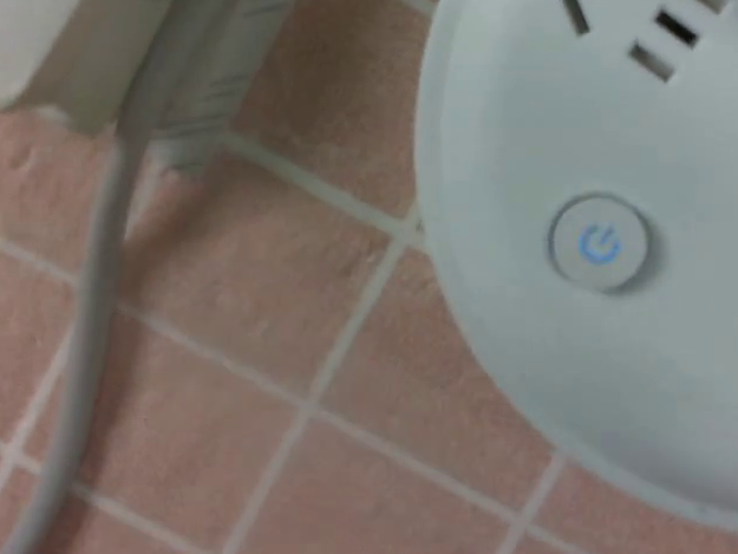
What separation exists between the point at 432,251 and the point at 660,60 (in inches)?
1.87

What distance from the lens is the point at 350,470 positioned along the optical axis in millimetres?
214

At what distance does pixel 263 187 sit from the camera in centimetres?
20.8

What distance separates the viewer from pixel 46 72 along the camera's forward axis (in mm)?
172

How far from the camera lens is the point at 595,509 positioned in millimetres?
206

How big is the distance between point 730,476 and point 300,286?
0.287ft

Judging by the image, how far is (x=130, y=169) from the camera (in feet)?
0.65

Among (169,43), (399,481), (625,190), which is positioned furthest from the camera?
(399,481)

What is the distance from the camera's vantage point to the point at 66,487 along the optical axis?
0.732 ft

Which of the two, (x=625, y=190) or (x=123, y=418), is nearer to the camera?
(x=625, y=190)

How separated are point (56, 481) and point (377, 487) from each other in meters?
0.06

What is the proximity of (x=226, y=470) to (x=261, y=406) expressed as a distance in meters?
0.01

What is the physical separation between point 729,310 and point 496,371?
3.9 centimetres

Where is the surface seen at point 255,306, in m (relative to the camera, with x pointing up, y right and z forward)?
(-0.006, -0.022, 0.212)

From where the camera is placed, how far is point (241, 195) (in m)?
0.21

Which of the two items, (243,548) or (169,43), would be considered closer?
(169,43)

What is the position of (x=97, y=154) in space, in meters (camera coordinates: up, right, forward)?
(0.023, -0.051, 0.211)

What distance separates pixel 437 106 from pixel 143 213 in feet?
0.23

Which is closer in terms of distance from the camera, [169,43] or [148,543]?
[169,43]

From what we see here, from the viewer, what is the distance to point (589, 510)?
8.11 inches

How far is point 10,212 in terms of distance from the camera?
216mm

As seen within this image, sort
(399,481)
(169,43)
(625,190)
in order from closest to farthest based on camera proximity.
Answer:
(625,190) < (169,43) < (399,481)

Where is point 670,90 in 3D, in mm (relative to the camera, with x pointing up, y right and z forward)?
(29, 46, 160)
